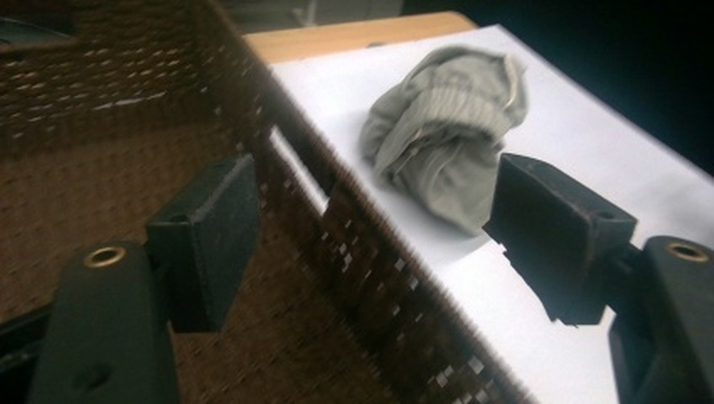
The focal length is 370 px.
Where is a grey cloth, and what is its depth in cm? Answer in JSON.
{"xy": [442, 118], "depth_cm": 27.3}
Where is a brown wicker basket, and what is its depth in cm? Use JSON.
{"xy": [140, 100], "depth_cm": 33.8}
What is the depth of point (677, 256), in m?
0.07
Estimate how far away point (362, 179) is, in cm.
35.3
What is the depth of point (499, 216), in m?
0.10
